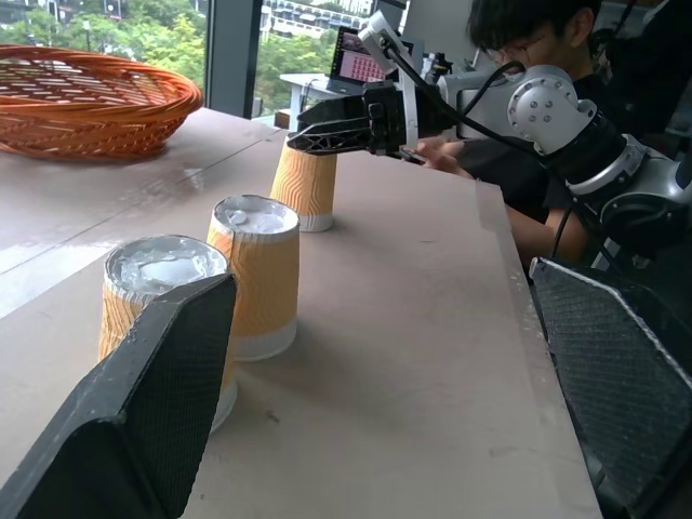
From the lens, pixel (509,262) is about 457 mm away.
The depth at pixel (533,118) is 349 mm.
In this image, pixel (371,277) is behind pixel (47,260) by roughly 74 mm.
Pixel (613,345) lies at roughly 72 mm from the camera.
Along the optical axis, pixel (470,320) is offset behind pixel (1,427) by 158 mm.
Straight-line distance, pixel (470,320) to pixel (533,118): 174 mm.
